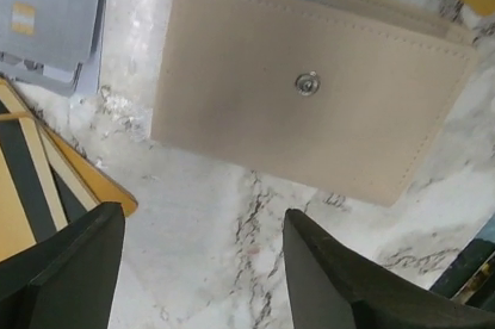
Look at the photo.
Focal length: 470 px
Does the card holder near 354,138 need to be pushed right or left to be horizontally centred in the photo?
left
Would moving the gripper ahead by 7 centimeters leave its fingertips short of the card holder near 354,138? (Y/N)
N.
